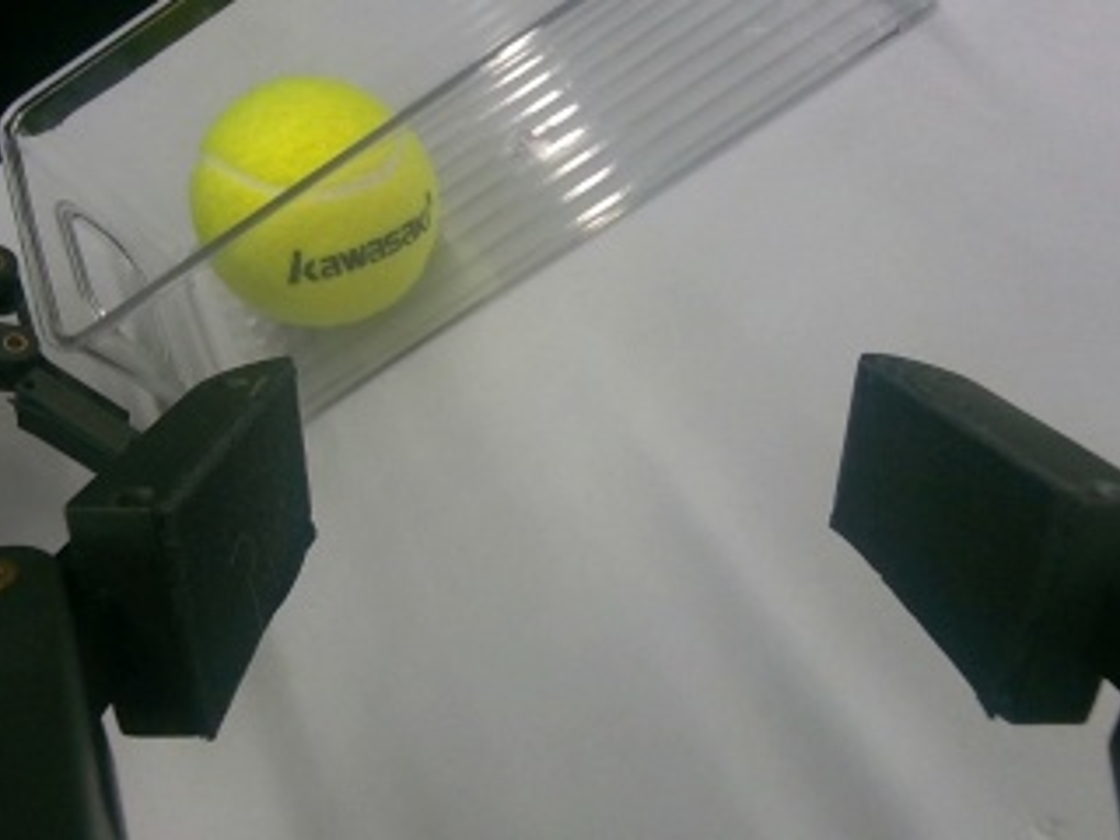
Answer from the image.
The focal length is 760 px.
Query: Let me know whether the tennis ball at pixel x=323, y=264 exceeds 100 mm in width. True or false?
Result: false
